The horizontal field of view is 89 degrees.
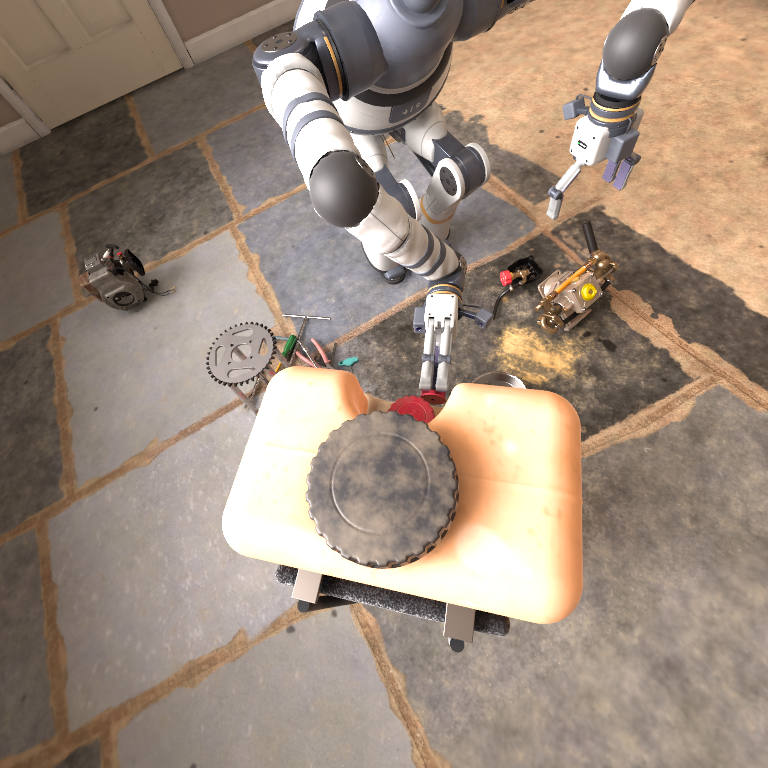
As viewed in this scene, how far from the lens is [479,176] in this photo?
0.891 m

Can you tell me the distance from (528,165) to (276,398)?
1.382 m

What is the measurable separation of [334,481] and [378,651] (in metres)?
0.671

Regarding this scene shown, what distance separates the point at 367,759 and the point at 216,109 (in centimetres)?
248.6

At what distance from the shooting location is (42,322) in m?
1.441

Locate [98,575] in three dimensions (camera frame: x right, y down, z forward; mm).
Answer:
(-720, 483, 989)

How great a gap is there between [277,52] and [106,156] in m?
1.855

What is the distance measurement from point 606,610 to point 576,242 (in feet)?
3.239

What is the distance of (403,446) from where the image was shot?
13.64 inches

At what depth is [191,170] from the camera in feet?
5.625

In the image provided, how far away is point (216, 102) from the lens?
6.364 ft

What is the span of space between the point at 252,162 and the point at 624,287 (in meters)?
1.513

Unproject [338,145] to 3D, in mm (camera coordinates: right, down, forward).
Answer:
(-57, -300, 494)

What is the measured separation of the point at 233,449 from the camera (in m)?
1.081

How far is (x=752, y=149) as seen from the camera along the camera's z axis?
48.93 inches

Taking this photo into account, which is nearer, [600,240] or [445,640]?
[445,640]

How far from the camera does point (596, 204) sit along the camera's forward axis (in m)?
1.250

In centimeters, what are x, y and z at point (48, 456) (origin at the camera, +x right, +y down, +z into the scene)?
(-100.5, 21.7, 117.4)

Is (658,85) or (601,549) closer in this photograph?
(601,549)

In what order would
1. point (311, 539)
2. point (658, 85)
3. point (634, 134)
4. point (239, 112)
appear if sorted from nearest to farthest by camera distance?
point (311, 539) < point (634, 134) < point (658, 85) < point (239, 112)

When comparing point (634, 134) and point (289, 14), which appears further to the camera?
point (289, 14)

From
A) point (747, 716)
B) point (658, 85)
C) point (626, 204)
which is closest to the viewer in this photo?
point (747, 716)

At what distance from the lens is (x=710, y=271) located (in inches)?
42.45
